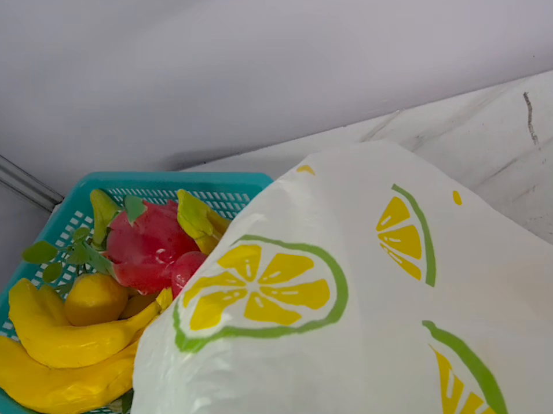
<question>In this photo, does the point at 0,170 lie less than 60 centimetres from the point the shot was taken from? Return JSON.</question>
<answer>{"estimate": false}</answer>
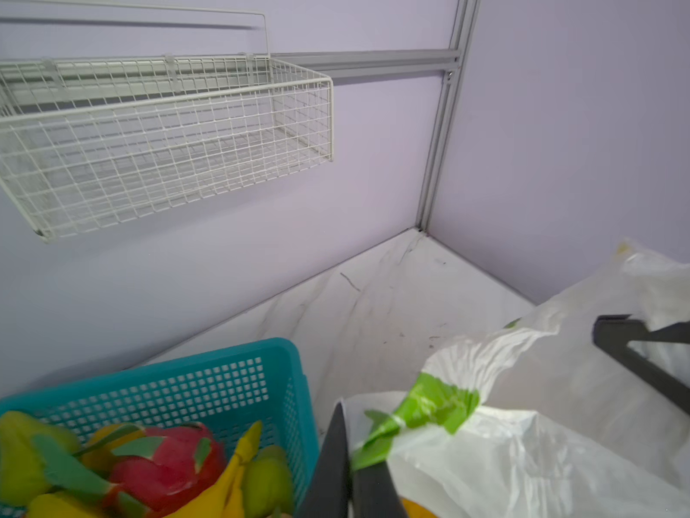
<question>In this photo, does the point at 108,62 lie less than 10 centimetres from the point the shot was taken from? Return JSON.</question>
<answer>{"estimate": false}</answer>
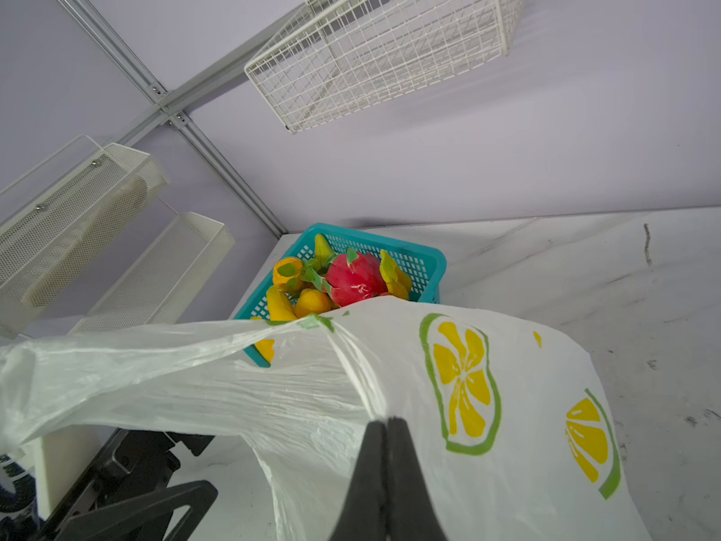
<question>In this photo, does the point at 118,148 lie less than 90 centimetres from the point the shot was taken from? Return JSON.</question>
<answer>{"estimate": true}</answer>
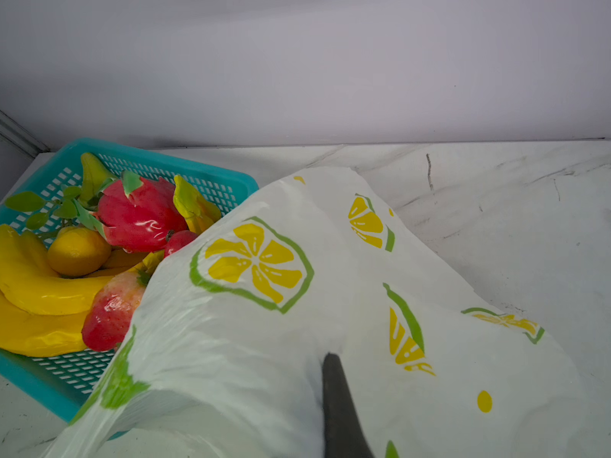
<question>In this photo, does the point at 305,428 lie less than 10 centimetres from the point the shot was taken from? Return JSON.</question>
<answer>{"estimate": true}</answer>
